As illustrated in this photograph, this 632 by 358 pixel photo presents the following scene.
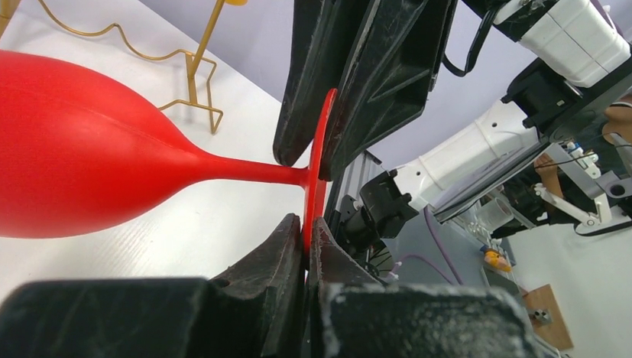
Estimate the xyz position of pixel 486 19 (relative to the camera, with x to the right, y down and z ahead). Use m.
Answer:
(0.118, -0.110, 0.227)

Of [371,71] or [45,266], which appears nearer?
[371,71]

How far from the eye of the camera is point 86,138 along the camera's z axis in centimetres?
11.8

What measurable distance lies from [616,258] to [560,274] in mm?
326

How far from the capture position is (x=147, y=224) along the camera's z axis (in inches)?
15.94

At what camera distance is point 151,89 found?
55.2cm

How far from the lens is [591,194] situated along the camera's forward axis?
708mm

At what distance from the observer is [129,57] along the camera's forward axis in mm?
570

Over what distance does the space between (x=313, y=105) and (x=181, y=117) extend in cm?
46.9

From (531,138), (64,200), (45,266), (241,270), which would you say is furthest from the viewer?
(531,138)

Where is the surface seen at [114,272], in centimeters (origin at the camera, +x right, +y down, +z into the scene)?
(-21.5, 10.0, 35.1)

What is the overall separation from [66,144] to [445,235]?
2.715 feet

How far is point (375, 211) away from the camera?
51.3 centimetres

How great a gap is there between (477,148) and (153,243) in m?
0.44

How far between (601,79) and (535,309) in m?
2.44

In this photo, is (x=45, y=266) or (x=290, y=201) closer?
(x=45, y=266)

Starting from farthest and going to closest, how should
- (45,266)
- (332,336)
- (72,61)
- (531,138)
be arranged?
(72,61), (531,138), (45,266), (332,336)

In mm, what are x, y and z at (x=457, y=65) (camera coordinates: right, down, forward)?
(287, -230, 668)

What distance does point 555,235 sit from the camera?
7.980 ft

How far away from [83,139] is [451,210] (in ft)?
2.77

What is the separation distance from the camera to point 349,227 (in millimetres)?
577

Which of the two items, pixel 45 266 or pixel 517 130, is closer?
pixel 45 266

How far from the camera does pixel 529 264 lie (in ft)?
8.09
